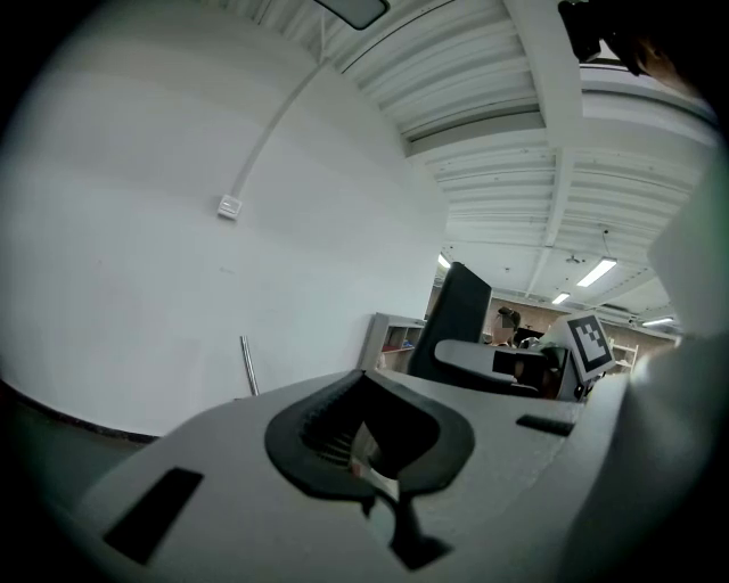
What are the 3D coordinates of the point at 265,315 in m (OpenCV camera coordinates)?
(-0.498, 0.134, 0.801)

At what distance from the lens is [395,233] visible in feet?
4.564

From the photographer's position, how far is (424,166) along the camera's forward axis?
1547 millimetres

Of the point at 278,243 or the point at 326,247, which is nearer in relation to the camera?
the point at 278,243

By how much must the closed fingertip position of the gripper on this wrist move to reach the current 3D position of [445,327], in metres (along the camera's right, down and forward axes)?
(0.077, -0.014, 0.056)

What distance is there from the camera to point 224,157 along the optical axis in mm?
517

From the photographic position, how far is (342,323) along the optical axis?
116.1cm

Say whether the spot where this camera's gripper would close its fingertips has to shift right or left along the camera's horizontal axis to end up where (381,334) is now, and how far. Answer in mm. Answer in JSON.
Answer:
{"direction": "right", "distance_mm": 117}

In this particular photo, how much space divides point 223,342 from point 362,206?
44.75 inches

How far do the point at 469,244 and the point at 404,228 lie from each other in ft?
8.277

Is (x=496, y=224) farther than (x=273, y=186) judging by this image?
Yes

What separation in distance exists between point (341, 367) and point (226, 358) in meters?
0.784

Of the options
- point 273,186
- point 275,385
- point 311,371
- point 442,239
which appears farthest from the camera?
point 442,239

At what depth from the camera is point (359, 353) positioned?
1.339 metres

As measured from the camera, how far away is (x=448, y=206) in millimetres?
2075

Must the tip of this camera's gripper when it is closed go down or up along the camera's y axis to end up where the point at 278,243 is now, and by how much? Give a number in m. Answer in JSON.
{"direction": "up", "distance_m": 0.285}

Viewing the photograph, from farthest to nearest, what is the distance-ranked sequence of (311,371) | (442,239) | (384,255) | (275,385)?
(442,239)
(384,255)
(311,371)
(275,385)

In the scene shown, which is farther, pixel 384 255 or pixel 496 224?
pixel 496 224

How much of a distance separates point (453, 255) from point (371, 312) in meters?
3.690

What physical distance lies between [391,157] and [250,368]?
1.666 meters

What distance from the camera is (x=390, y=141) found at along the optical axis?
1152 mm

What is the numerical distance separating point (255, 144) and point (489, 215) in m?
2.769

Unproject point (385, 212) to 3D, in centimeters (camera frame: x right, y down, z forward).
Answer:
(16.7, -60.2, 126.2)

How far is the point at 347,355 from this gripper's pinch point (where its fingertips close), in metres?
1.239

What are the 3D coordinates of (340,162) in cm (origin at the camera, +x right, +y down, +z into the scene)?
(-14.7, -78.6, 91.1)

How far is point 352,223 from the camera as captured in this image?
3.509 ft

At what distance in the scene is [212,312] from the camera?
0.621 meters
